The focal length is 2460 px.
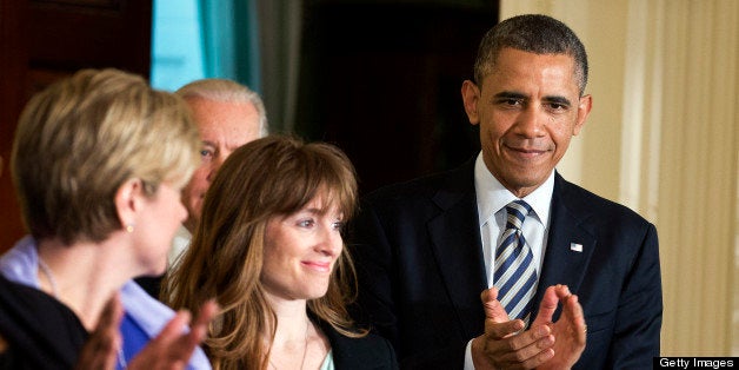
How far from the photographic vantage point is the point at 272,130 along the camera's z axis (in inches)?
418

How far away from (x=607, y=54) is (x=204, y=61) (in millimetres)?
1817

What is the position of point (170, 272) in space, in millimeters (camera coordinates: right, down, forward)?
(-440, 193, 5426)

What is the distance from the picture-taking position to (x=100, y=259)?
11.4ft

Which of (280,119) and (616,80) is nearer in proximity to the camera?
(616,80)

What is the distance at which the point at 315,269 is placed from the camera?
4937 mm

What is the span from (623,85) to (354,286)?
355cm

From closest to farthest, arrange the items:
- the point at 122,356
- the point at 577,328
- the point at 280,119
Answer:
the point at 122,356 → the point at 577,328 → the point at 280,119

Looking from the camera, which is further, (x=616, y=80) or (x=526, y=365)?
(x=616, y=80)

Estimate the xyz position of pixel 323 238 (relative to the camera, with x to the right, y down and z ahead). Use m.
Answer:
(-0.09, 0.11, 4.98)

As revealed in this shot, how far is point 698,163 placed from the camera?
9.14 metres

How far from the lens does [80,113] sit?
3.37 metres

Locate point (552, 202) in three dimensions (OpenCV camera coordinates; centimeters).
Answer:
(43, 4, 583)

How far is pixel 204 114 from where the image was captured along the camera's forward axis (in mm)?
5879

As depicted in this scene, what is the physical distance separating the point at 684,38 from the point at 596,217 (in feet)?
11.2

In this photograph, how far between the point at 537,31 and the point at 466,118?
5876 mm

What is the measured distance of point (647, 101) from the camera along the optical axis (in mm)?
9187

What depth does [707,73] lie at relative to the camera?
908cm

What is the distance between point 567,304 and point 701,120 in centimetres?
416

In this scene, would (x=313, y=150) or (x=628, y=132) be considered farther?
(x=628, y=132)

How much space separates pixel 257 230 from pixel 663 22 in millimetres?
4469

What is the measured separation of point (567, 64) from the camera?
577 centimetres

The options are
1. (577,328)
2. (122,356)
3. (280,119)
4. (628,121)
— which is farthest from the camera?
(280,119)
